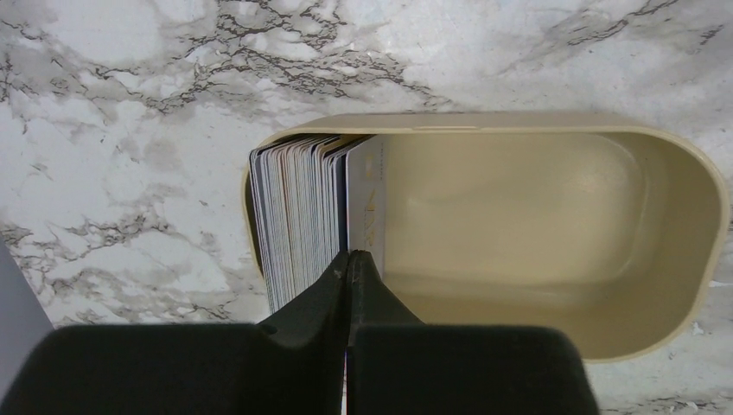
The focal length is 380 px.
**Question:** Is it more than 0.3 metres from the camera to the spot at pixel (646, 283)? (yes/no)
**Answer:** no

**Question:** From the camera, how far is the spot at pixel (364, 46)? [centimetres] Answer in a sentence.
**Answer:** The z-distance from the camera to the spot at pixel (364, 46) is 18 centimetres.

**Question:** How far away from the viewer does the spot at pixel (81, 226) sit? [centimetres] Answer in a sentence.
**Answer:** From where the picture was taken, the spot at pixel (81, 226) is about 28 centimetres away.

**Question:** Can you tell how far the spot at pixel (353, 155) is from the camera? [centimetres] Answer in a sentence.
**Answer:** Relative to the camera, the spot at pixel (353, 155) sits at a depth of 14 centimetres.

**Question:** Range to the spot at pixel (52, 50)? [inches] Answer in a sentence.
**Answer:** In camera coordinates, the spot at pixel (52, 50) has a depth of 9 inches.

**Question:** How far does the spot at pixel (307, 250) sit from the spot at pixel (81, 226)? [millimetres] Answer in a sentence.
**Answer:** As the crow flies, the spot at pixel (81, 226) to the spot at pixel (307, 250) is 231 millimetres.

